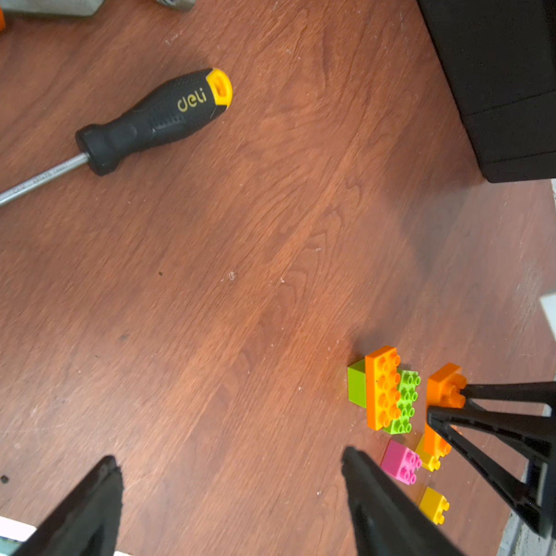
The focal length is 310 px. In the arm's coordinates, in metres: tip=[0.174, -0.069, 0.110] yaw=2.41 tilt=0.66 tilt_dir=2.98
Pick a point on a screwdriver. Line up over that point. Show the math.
Screwdriver: pixel (192, 99)
Going straight down, the gripper lands at: (136, 353)
Error right in the picture ≈ 0.028 m
Error up in the picture ≈ 0.131 m
Picture right, in the arm's axes = (cos(yaw), sin(yaw)) = (cos(2.41), sin(2.41)) = (-0.744, 0.668)
Picture up, in the arm's axes = (-sin(yaw), cos(yaw)) = (-0.668, -0.744)
Move = error right × picture right + error up × picture up = 0.028 × (-0.744, 0.668) + 0.131 × (-0.668, -0.744) = (-0.108, -0.079) m
Goal = tip + move = (0.174, -0.069) + (-0.108, -0.079) = (0.066, -0.148) m
Distance to move = √((-0.108)² + (-0.079)²) = 0.134 m
Lined up before the move (within 0.02 m)? 0.134 ≥ 0.02, so no
